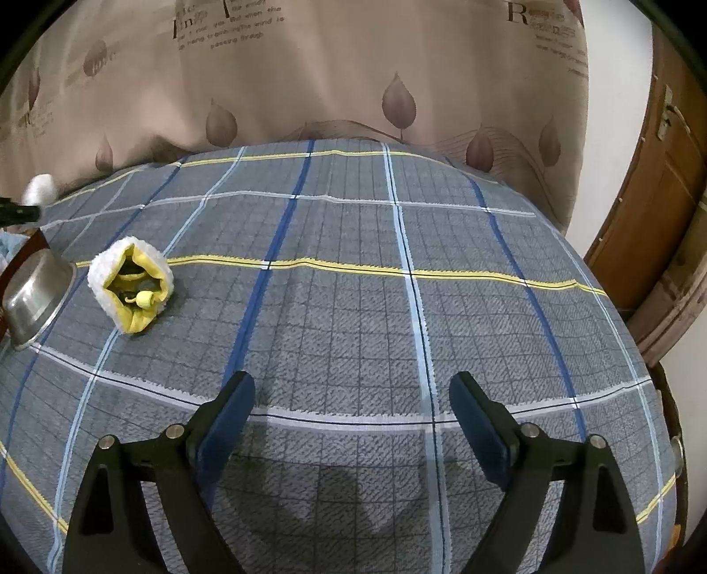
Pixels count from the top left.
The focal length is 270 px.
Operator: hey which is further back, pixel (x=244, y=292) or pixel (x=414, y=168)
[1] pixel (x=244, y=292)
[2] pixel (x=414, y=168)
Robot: 2
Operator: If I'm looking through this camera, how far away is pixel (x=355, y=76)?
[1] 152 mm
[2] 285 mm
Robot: 2
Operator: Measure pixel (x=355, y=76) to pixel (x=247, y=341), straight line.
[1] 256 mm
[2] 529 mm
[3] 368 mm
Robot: 3
